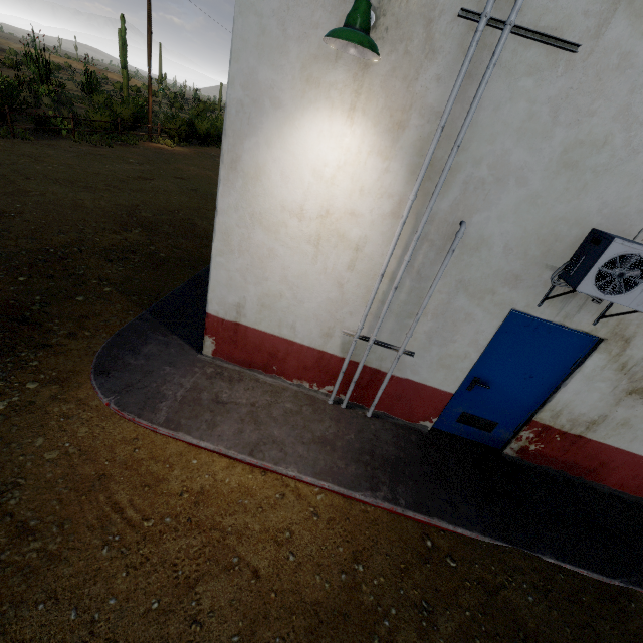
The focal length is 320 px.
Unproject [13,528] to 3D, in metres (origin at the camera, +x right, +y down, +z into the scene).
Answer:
(-2.53, 1.70, 2.64)

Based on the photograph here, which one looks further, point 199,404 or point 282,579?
point 199,404

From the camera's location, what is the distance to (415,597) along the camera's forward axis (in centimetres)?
304

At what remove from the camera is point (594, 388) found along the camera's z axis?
4.05 meters

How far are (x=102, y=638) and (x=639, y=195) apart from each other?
18.7ft

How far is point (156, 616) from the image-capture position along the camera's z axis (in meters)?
2.45

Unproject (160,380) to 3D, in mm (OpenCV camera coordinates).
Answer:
(-2151, 784, 4289)

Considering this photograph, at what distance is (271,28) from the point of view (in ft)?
9.38

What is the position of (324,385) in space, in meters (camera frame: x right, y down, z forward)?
(0.04, 0.95, 4.78)

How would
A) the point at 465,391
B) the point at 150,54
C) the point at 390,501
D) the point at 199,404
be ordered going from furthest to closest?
the point at 150,54 → the point at 465,391 → the point at 199,404 → the point at 390,501

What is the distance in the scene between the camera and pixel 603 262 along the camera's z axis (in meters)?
2.94

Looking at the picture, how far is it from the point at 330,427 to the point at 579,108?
422 cm

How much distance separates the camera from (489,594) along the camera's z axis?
10.5 feet

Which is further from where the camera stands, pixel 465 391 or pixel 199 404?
pixel 465 391

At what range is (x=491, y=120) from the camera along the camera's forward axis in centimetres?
291

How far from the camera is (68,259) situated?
239 inches

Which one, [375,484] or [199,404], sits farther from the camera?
[199,404]

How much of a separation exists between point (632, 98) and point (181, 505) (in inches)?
214

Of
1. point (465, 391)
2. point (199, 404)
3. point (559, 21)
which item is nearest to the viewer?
point (559, 21)

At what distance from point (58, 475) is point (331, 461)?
9.13 ft

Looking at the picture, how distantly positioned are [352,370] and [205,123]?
2353cm

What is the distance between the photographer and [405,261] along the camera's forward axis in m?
3.55

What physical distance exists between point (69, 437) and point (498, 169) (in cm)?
513
